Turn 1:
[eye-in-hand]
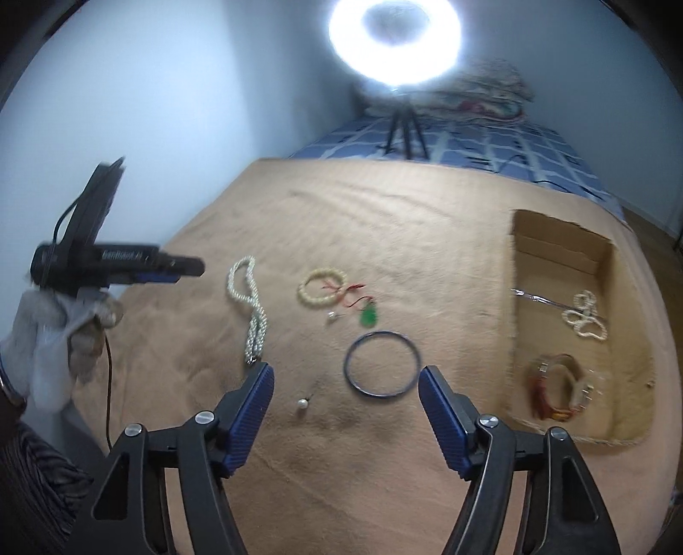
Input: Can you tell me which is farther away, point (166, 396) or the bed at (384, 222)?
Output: The bed at (384, 222) is further away.
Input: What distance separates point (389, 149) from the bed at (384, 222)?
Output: It's about 0.357 m.
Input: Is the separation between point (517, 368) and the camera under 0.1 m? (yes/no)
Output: No.
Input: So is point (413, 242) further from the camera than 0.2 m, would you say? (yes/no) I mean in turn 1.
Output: Yes.
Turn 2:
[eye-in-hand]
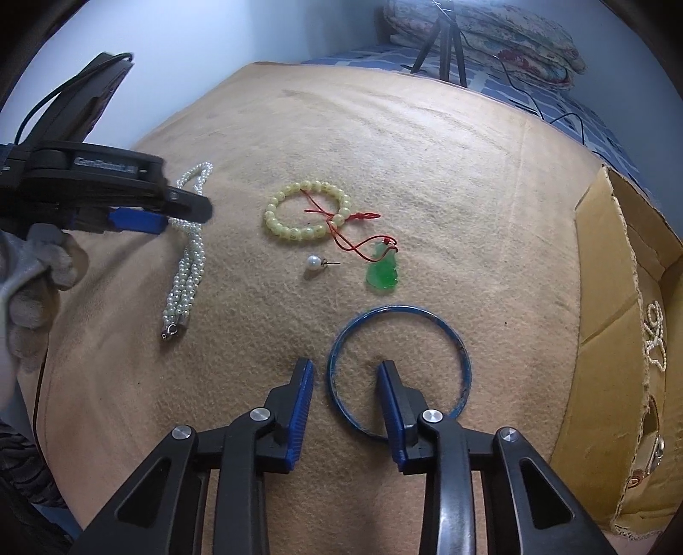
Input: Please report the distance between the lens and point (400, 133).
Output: 0.223 m from the camera.
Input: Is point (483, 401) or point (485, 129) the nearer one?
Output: Point (483, 401), by the look of it.
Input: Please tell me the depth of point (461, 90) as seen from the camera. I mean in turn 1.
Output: It's 0.718 m away.
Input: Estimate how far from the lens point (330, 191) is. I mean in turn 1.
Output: It's about 0.475 m away.
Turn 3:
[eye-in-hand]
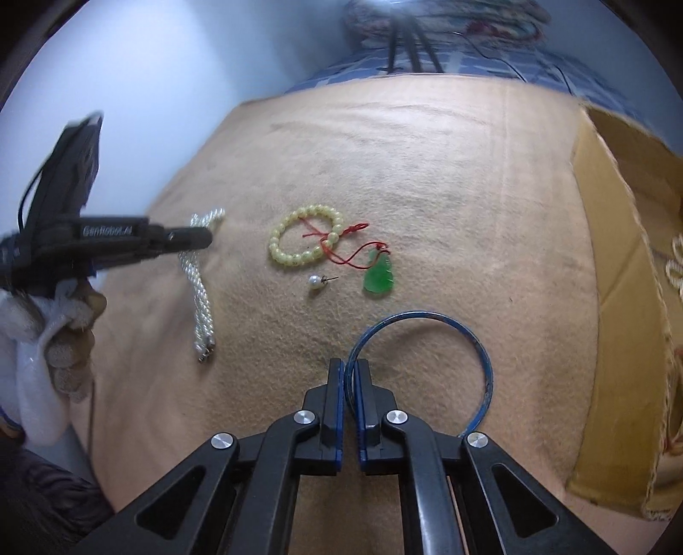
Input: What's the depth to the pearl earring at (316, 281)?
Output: Around 0.161 m.
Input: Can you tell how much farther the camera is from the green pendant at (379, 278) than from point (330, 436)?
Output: By about 0.079 m.
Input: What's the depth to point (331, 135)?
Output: About 0.268 m.
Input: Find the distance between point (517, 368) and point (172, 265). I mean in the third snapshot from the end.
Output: Just about 0.325 m.
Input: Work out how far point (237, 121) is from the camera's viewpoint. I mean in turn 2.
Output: Estimated at 0.265 m.
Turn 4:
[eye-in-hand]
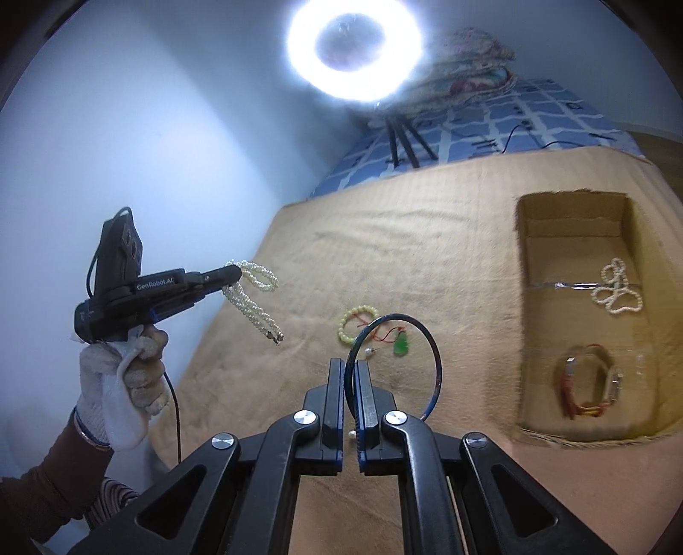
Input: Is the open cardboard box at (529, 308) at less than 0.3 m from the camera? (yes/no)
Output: Yes.
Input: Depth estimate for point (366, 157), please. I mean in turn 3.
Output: It's 0.221 m away.
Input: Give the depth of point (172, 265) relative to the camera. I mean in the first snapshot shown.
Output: 0.197 m.
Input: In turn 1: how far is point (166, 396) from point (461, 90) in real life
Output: roughly 1.248 m
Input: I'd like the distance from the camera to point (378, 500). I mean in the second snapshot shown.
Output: The depth is 0.094 m.
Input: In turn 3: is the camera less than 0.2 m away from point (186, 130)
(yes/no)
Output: No.
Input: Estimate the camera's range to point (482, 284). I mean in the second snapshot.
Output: Close to 0.141 m.
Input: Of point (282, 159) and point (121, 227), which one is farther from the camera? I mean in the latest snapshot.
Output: Point (282, 159), by depth.
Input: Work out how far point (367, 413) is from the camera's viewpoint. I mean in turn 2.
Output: Close to 0.113 m.
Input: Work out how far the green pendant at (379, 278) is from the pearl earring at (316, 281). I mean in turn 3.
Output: I'd say 0.039 m.
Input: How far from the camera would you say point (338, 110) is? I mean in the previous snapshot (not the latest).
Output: It's roughly 0.307 m from the lens.
